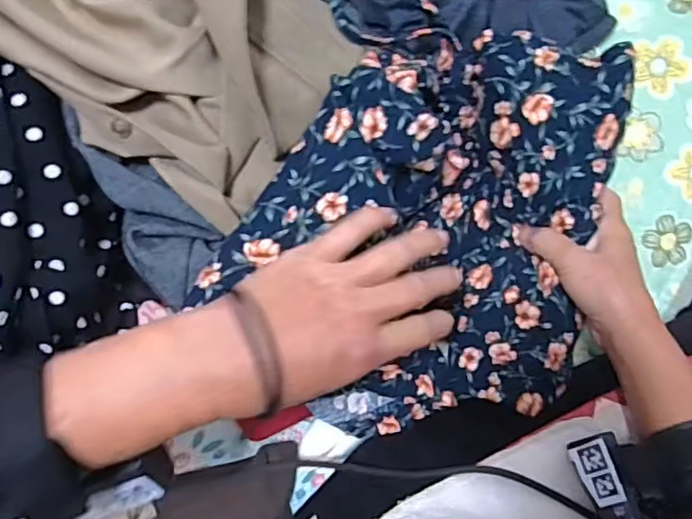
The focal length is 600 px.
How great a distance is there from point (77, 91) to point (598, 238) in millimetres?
350

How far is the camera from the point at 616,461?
34.5 cm

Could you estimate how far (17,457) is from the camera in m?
0.23

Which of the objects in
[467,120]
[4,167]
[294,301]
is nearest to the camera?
[294,301]

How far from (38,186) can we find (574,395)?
40.2cm

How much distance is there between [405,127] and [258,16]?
5.18 inches

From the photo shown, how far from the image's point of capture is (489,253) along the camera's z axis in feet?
1.47

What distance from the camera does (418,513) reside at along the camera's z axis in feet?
1.19

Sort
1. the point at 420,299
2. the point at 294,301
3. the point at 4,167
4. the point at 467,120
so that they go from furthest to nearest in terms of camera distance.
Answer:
the point at 467,120, the point at 4,167, the point at 420,299, the point at 294,301

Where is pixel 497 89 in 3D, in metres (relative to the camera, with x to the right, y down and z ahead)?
(0.107, -0.119, 0.415)

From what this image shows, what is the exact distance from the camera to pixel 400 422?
0.43 metres

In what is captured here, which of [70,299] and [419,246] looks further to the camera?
[70,299]

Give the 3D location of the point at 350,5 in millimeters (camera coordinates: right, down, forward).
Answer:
(4, -178, 427)

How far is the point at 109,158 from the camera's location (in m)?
0.41

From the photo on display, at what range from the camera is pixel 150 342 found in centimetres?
26.2

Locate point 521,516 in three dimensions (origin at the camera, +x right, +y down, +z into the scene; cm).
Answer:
(11.0, 16.1, 36.6)

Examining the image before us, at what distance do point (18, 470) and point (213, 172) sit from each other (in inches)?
8.14

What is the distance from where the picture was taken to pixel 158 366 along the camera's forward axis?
0.843 feet

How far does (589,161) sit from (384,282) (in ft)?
0.61

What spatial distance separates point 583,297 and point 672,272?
0.15 meters

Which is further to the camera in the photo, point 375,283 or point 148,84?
point 148,84

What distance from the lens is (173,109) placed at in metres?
0.41

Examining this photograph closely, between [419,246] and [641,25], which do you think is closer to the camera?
[419,246]
